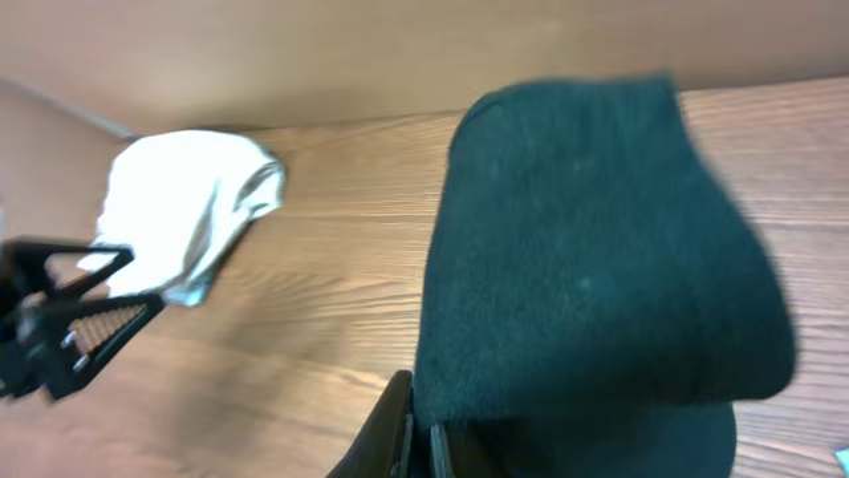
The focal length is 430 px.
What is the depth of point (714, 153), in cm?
47.5
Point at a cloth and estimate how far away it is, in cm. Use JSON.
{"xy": [195, 179], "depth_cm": 65.3}
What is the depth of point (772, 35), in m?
0.429
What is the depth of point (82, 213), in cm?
89.7
